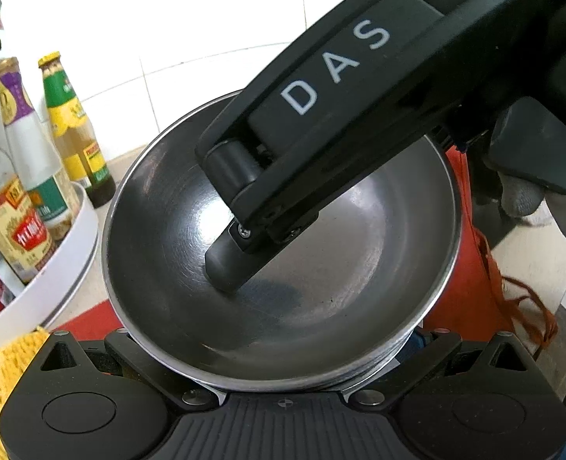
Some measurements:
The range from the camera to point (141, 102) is 48.0 cm.
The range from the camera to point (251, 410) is 5.5 cm.
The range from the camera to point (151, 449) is 4.0 cm.
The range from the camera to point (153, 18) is 39.4 cm.
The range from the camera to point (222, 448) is 4.3 cm.
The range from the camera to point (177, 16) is 41.4 cm.
